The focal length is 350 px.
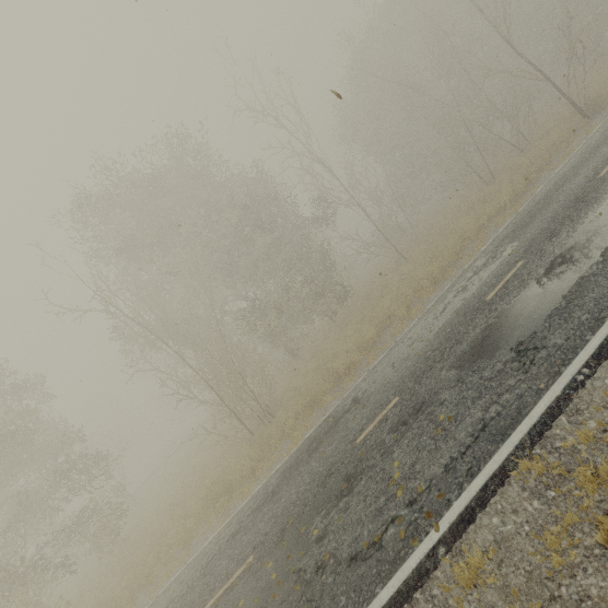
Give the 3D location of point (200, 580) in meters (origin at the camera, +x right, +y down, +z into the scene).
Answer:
(-2.73, 7.25, 9.24)

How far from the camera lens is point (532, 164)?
17.9m

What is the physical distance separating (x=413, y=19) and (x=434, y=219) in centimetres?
1690

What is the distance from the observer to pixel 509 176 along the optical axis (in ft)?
64.3

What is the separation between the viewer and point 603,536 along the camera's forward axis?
350 centimetres

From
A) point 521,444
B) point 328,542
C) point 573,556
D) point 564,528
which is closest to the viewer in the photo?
point 573,556

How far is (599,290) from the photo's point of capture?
628 cm

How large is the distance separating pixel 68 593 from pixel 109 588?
1023cm

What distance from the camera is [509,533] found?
171 inches

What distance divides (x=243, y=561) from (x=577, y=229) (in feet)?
36.8

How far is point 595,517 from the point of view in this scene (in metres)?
3.65

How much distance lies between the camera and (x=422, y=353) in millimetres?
9699

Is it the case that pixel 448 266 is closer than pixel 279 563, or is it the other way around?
pixel 279 563

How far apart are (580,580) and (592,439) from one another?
164 cm

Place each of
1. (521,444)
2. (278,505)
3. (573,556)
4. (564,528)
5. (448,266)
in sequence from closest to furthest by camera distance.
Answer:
(573,556)
(564,528)
(521,444)
(278,505)
(448,266)

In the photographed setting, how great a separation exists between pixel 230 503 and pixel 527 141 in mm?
25167

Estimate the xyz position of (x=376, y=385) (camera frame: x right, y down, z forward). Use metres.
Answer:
(2.16, 2.42, 10.49)

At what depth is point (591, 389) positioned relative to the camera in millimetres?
5020

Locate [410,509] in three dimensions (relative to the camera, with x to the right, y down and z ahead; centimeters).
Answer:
(169, 326, 562)

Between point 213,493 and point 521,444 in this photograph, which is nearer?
point 521,444

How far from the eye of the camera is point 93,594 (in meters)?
17.6
